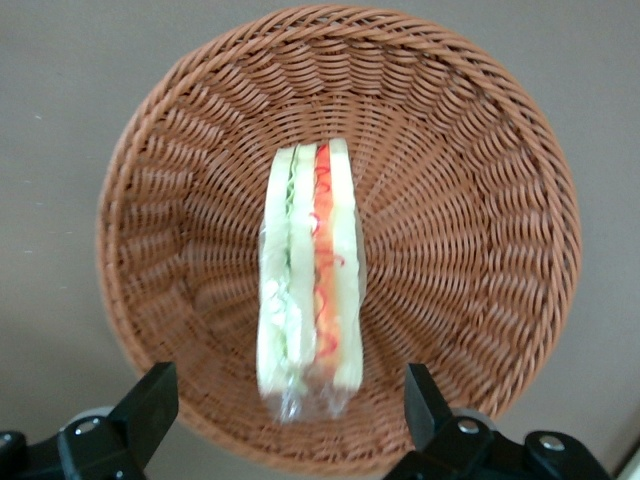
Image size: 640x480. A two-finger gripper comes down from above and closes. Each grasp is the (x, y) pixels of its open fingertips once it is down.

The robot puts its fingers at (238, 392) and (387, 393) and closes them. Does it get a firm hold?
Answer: No

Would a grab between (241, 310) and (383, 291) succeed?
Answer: Yes

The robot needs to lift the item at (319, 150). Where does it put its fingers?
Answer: [[242, 267], [381, 264]]

